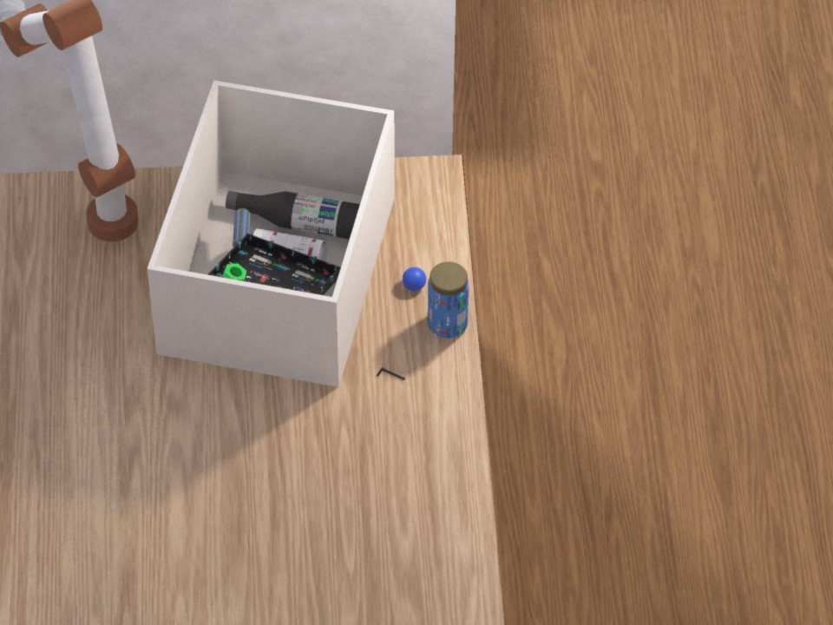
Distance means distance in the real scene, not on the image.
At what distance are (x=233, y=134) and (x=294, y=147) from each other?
10.3cm

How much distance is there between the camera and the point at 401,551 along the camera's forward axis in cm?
443.2

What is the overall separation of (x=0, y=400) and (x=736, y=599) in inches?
60.88

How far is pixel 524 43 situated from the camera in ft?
20.569

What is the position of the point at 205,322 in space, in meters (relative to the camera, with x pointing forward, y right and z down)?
(4.562, -0.331, 0.016)

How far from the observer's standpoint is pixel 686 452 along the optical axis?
18.432 feet

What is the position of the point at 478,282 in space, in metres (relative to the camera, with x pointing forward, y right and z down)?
(5.870, 0.125, -0.060)

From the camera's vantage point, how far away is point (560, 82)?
6.201 meters

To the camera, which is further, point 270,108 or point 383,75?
point 383,75

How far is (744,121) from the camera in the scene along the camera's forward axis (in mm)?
6137

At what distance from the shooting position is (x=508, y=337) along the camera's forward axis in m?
5.786

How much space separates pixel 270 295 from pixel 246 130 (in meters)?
0.426

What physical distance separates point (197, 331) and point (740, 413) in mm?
1474

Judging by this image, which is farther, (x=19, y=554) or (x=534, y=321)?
(x=534, y=321)

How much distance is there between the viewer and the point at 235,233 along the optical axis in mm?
4715

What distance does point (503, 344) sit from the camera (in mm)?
5776

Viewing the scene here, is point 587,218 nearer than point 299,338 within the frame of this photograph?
No

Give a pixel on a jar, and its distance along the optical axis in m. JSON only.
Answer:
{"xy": [448, 299], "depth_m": 4.594}

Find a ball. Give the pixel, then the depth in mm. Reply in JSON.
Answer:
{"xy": [414, 279], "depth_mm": 4709}
